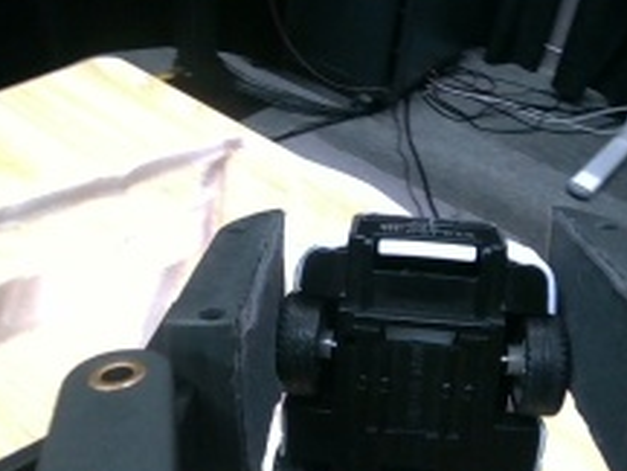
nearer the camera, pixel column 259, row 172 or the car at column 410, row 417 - the car at column 410, row 417
